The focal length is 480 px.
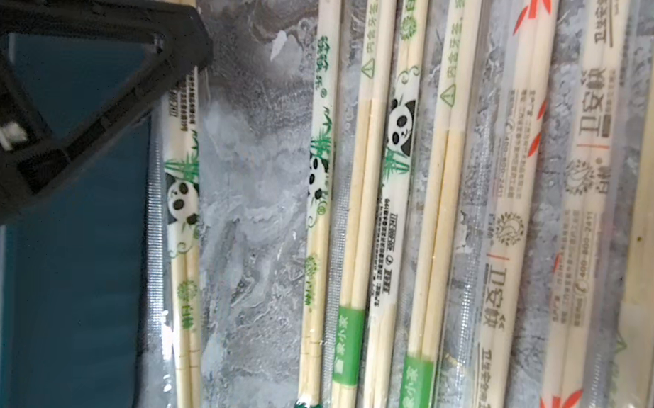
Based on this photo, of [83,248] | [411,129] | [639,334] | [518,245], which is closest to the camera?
[639,334]

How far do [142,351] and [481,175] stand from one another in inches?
8.30

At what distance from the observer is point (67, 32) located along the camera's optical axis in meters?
0.167

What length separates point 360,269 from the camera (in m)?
0.180

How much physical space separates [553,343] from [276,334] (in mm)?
123

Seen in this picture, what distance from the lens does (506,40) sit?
150mm

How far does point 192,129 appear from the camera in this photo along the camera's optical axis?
193 mm

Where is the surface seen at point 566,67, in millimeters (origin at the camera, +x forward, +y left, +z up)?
(136, -74, 39)

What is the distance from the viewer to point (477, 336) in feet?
0.469

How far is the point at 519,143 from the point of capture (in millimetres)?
137

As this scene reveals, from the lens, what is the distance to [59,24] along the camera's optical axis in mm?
164

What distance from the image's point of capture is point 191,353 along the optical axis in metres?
0.201

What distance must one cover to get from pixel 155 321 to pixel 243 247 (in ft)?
0.253

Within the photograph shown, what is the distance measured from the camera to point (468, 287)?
6.03 inches

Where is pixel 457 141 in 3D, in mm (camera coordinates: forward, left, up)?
(155, -44, 20)

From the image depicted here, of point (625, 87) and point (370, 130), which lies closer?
point (625, 87)

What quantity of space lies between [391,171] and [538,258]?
60mm

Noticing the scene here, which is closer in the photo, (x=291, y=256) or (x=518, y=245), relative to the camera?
(x=518, y=245)

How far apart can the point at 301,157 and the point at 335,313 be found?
0.208 ft

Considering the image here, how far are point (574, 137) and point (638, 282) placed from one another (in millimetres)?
42

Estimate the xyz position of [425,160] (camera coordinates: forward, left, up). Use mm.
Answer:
(168, -36, 14)

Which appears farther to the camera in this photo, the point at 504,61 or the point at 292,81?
the point at 292,81

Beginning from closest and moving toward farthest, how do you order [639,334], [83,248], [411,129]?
[639,334], [411,129], [83,248]
